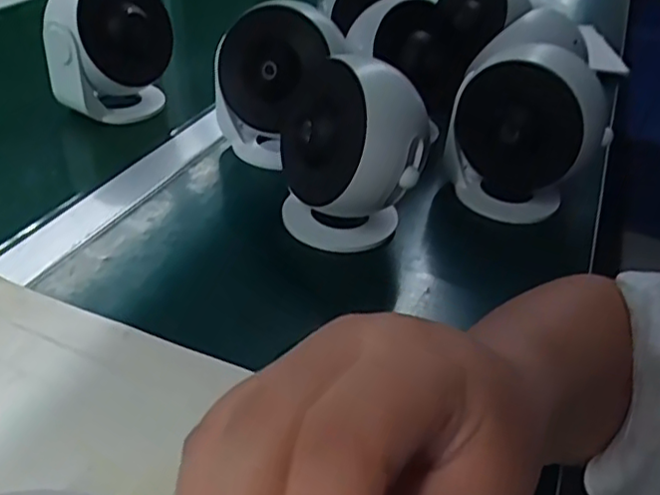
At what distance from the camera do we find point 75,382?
360 mm

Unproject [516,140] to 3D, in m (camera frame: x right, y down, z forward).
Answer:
(0.160, -0.092, 0.542)

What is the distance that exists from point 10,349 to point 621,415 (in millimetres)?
333

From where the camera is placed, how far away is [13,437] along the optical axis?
331 mm

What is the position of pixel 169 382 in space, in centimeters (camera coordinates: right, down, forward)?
(-9.2, 7.8, 36.7)

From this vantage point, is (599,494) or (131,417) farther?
(131,417)

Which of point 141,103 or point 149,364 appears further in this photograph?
point 141,103

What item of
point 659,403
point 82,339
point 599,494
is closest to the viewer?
point 659,403

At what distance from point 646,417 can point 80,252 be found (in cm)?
37.5

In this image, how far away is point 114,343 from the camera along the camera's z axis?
38.6 cm

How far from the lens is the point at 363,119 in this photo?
42.0 centimetres

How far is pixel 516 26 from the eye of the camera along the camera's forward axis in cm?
56.3

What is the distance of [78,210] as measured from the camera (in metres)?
0.69

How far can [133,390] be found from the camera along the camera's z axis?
359mm

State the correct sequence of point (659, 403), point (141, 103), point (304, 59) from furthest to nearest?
point (141, 103), point (304, 59), point (659, 403)

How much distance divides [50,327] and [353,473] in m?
0.33

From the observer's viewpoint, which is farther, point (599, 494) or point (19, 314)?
point (19, 314)

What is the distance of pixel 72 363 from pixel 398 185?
24.3 cm

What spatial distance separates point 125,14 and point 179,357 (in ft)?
1.21

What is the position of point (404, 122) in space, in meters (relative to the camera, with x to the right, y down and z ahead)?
(0.049, -0.083, 0.420)

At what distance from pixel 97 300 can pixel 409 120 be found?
0.24 meters

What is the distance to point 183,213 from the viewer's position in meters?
0.51

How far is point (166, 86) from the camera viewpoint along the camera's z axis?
1468 mm
